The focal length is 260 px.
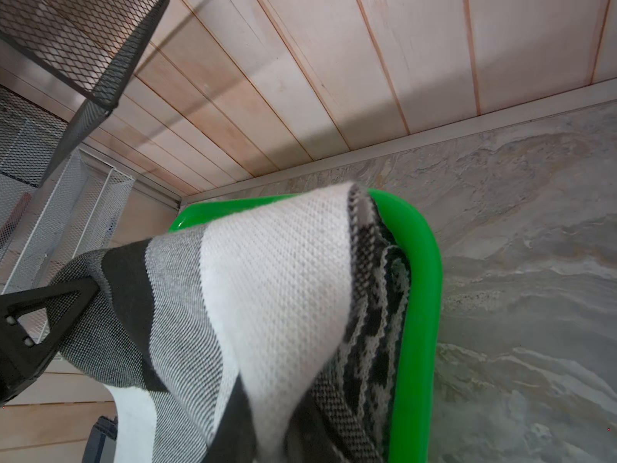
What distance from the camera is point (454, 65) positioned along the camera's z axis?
0.268 m

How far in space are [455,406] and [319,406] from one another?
0.199 m

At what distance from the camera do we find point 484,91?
286 millimetres

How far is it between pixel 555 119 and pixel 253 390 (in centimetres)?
32.0

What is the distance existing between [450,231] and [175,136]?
0.435 metres

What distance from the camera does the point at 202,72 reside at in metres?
0.319

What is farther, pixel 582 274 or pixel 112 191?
pixel 112 191

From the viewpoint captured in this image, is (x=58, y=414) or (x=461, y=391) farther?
(x=58, y=414)

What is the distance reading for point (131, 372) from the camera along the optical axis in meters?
0.199

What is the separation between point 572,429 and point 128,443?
0.316 metres

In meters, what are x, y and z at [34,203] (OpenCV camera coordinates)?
(-0.479, -0.046, 0.394)

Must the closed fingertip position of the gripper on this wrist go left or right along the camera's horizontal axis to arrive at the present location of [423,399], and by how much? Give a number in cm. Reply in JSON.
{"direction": "right", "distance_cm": 7.3}

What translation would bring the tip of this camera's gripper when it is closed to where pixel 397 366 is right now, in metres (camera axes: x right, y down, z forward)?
(0.064, 0.026, 0.071)

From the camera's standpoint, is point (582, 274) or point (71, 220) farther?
point (71, 220)

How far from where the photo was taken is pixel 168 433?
0.577ft

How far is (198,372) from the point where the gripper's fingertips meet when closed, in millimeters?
56

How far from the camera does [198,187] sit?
57.5 cm

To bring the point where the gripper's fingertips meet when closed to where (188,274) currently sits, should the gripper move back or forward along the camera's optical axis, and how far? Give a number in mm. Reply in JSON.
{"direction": "forward", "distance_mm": 32}

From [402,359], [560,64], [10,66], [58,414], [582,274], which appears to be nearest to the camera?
[402,359]

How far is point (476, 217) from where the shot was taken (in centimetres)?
26.0

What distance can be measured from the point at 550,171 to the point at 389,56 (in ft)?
0.556

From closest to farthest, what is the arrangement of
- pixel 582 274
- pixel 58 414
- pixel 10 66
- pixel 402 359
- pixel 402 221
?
1. pixel 402 359
2. pixel 402 221
3. pixel 582 274
4. pixel 10 66
5. pixel 58 414

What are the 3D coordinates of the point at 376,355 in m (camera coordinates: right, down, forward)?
(0.042, 0.073, 0.172)

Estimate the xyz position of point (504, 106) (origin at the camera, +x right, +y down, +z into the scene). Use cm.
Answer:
(20.1, -12.1, 29.7)

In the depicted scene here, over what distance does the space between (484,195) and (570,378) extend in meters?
0.140

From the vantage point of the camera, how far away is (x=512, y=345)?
8.58 inches

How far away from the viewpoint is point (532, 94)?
0.916ft
